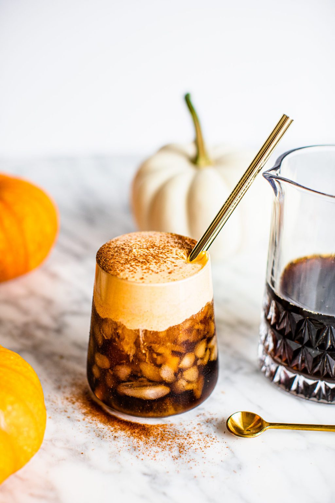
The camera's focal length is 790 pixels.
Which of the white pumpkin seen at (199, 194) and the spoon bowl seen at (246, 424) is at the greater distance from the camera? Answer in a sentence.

Of the white pumpkin seen at (199, 194) and the spoon bowl seen at (246, 424), the one farther from the camera is the white pumpkin.

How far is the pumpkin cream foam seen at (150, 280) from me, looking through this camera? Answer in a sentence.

From where the picture was taken, the pumpkin cream foam seen at (150, 280) is about 46.1 cm away.

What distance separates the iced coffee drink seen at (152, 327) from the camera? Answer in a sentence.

Along the camera's viewing axis, the iced coffee drink seen at (152, 327) is 46.7 cm out.

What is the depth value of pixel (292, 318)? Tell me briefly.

In camera coordinates, pixel (292, 318) has a depth of 50.1 cm.

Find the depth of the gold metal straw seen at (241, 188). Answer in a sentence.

The gold metal straw seen at (241, 188) appears at a camera distance of 47.6 cm.

